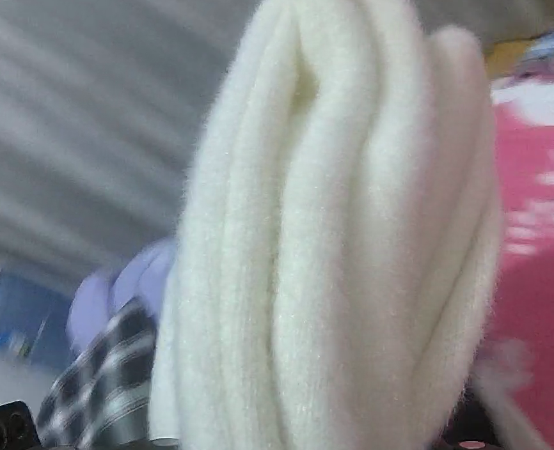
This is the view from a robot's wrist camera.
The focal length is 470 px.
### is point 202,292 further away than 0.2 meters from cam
nope

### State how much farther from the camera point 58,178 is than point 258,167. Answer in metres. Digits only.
1.027

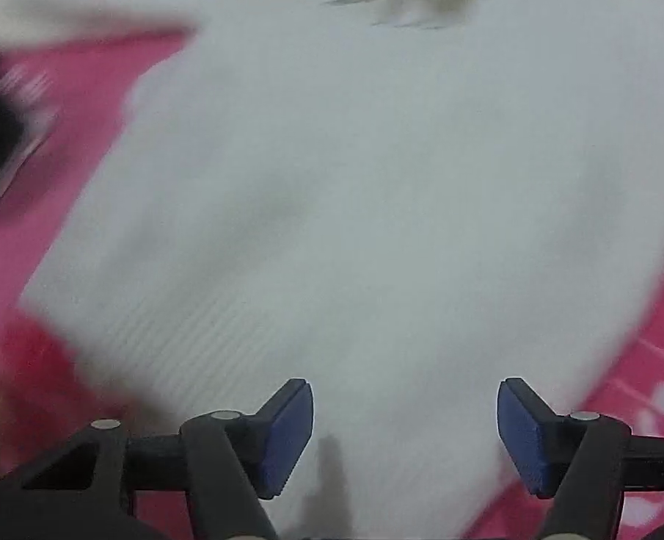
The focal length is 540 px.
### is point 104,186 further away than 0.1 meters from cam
yep

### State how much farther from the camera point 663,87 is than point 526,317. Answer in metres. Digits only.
0.052

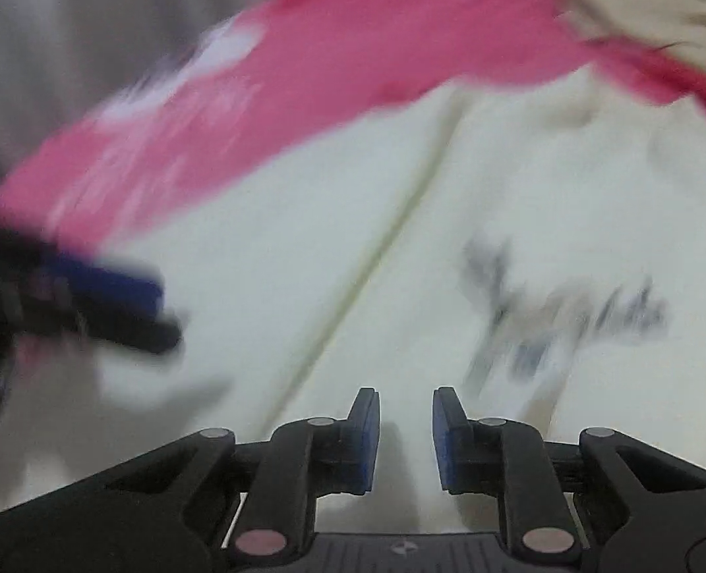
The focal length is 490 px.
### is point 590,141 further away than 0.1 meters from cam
yep

